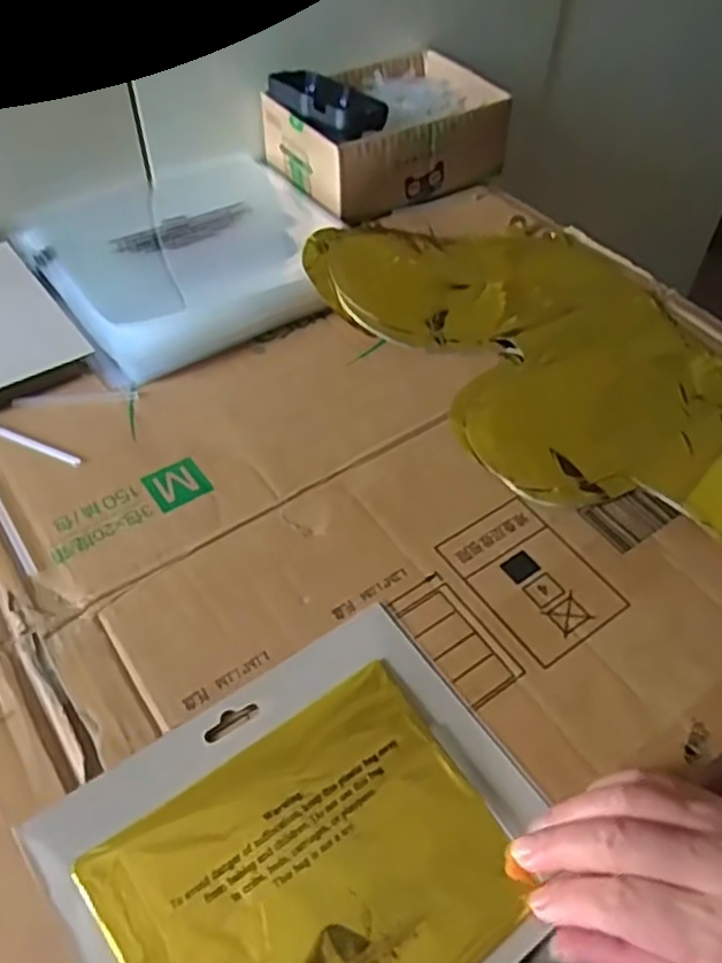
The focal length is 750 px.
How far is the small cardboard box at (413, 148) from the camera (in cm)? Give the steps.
Edge pixels: (266, 162), (511, 98)
True size ≈ 22.8 cm
Size in the image = √((511 - 266)² + (162 - 98)²) = 253 px
Depth = focal length · true size / size in the image = 750 · 22.8 / 253 = 67.6 cm
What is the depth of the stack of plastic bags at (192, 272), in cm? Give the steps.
Edge pixels: (73, 323), (336, 219)
True size ≈ 22.9 cm
Size in the image = √((336 - 73)² + (323 - 219)²) = 283 px
Depth = focal length · true size / size in the image = 750 · 22.9 / 283 = 60.7 cm
